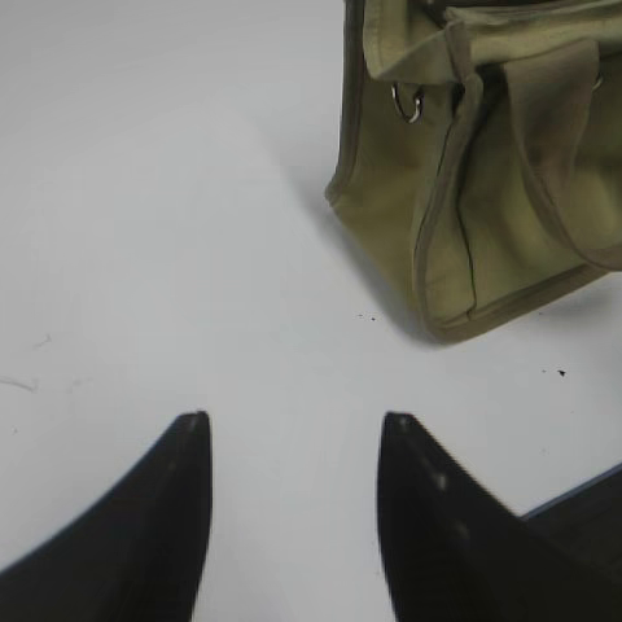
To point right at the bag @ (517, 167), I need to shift 11.3 centimeters to the right and 1.9 centimeters up.
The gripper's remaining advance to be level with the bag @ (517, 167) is 21.9 centimeters.
